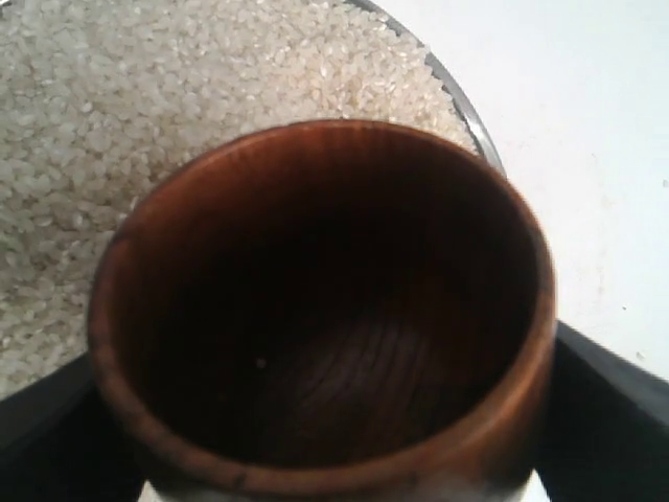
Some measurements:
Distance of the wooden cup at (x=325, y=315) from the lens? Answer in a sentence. The range from the camera to the wooden cup at (x=325, y=315) is 13.2 centimeters.
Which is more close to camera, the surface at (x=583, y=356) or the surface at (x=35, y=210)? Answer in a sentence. Of the surface at (x=583, y=356) and the surface at (x=35, y=210), the one in front from the camera's view is the surface at (x=583, y=356).
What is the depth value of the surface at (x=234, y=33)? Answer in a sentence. The distance from the camera to the surface at (x=234, y=33) is 18.0 centimeters.
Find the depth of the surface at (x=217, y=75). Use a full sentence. The distance from the camera to the surface at (x=217, y=75) comes out to 17.2 centimeters.
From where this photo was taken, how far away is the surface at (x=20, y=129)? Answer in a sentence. The image puts the surface at (x=20, y=129) at a depth of 15.0 centimeters.
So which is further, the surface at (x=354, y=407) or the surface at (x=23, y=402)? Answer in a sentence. Ranking the surface at (x=354, y=407) and the surface at (x=23, y=402) by depth, the farther comes out as the surface at (x=354, y=407).
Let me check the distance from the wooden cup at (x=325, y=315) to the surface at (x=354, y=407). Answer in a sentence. The Euclidean distance from the wooden cup at (x=325, y=315) to the surface at (x=354, y=407) measures 2.3 centimeters.
